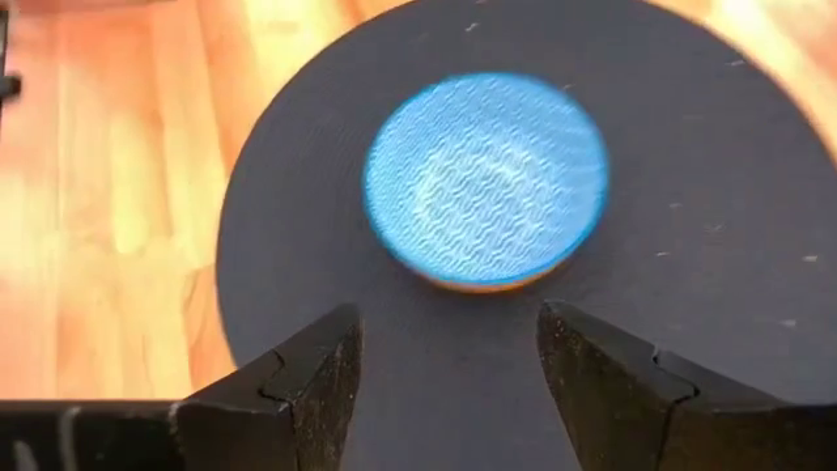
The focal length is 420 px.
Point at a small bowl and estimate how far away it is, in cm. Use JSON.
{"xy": [487, 169], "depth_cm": 22.1}
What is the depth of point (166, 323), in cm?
27.5
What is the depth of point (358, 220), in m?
0.278
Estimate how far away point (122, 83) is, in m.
0.366
